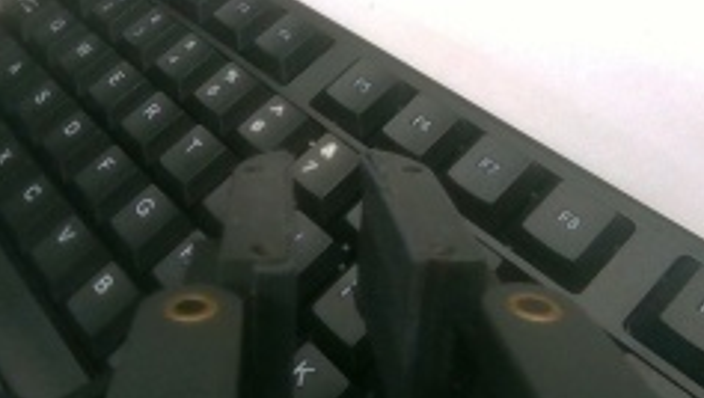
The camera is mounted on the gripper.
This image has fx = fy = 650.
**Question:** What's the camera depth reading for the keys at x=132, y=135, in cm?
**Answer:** Around 16.2 centimeters

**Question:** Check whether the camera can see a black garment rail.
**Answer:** No

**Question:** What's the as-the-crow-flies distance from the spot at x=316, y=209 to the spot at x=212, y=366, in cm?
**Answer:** Around 8.4 centimeters

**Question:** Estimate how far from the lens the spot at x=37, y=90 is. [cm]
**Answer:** Around 17.7 centimeters

